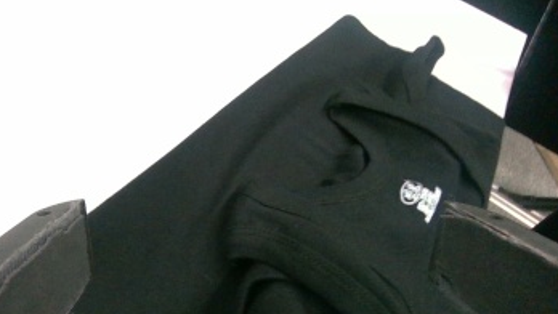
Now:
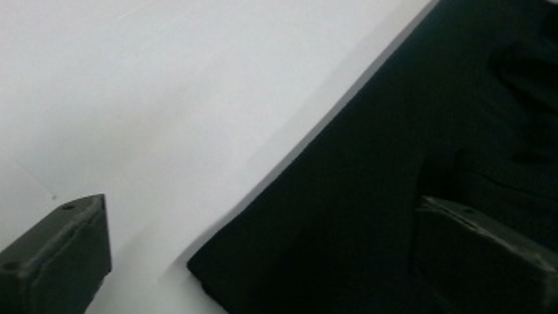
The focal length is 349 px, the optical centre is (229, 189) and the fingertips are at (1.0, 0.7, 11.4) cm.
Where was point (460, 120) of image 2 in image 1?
[282, 155]
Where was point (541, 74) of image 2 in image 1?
[359, 113]
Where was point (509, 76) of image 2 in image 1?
[335, 116]
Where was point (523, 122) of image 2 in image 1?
[340, 153]
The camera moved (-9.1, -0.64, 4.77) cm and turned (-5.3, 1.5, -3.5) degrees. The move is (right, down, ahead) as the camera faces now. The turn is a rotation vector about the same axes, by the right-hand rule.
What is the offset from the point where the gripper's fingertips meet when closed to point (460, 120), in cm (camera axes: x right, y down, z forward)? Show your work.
In image 1: (282, 155)
Lens distortion: small
Corrected for the turn = (282, 155) rotated by (5.3, -1.5, 3.5) degrees = (276, 125)
Parallax in x = 276 − 460 = -184 px
Pixels from centre = 276 − 229 = 47 px
Depth = (focal length × move right − pixels from centre × move ahead) ÷ parallax = (349 × (-9.1) − 47 × 4.77) ÷ (-184) = (-3175.9 − 224.19) ÷ (-184) = -3400.09 ÷ (-184) = 18.5 cm
Right of the camera ≈ 12.4 cm
Down from the camera ≈ -3.7 cm
Offset = (right, down, depth) − fingertips = (12.4, -3.7, 18.5) − (1.0, 0.7, 11.4) = (11.4, -4.4, 7.1) cm
If I closed now, would that point be between the fingertips? no
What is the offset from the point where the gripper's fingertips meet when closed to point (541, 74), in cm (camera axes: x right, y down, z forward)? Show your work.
In image 1: (359, 113)
Lens distortion: small
Corrected for the turn = (359, 113) rotated by (5.3, -1.5, 3.5) degrees = (357, 87)
Parallax in x = 357 − 541 = -184 px
Pixels from centre = 357 − 229 = 128 px
Depth = (focal length × move right − pixels from centre × move ahead) ÷ parallax = (349 × (-9.1) − 128 × 4.77) ÷ (-184) = (-3175.9 − 610.56) ÷ (-184) = -3786.46 ÷ (-184) = 20.6 cm
Right of the camera ≈ 18.6 cm
Down from the camera ≈ -6.9 cm
Offset = (right, down, depth) − fingertips = (18.6, -6.9, 20.6) − (1.0, 0.7, 11.4) = (17.6, -7.6, 9.2) cm
If I closed now, would that point be between the fingertips? no
